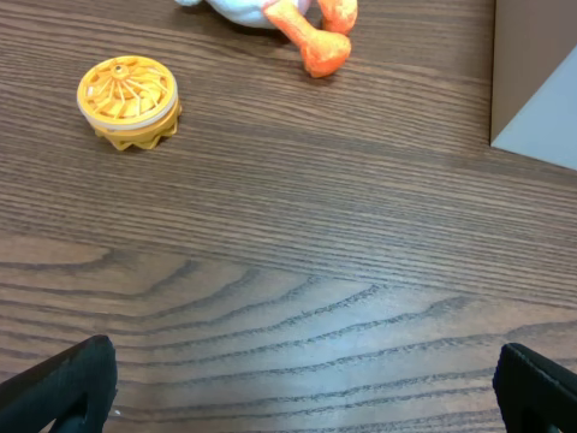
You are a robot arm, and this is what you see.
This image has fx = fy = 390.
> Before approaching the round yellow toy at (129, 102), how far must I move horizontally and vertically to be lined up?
Aiming the tool tip at the round yellow toy at (129, 102) without moving forward requires 9.3 centimetres to the left and 3.7 centimetres up.
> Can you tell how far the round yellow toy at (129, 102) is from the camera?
The round yellow toy at (129, 102) sits 20.2 centimetres from the camera.
